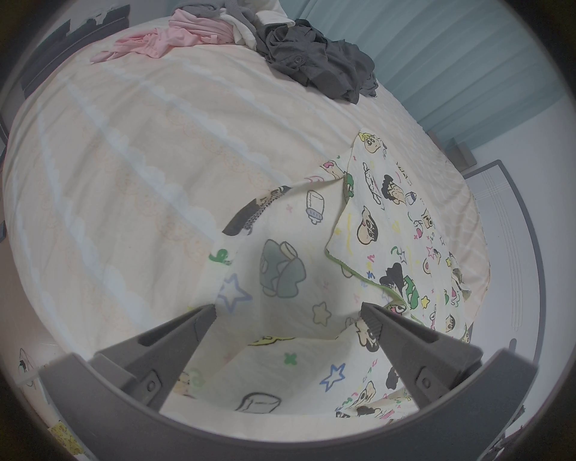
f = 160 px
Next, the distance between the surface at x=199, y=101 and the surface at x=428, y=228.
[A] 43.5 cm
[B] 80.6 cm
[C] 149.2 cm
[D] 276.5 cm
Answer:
[A] 43.5 cm
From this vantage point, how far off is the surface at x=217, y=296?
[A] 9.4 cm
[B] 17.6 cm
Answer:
[A] 9.4 cm
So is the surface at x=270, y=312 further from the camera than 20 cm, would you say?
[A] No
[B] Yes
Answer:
[A] No
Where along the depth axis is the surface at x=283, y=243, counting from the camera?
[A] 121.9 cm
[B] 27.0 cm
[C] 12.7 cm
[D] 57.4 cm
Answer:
[C] 12.7 cm
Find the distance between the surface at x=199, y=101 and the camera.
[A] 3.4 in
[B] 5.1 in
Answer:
[B] 5.1 in
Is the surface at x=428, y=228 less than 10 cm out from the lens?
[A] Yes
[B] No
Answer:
[B] No
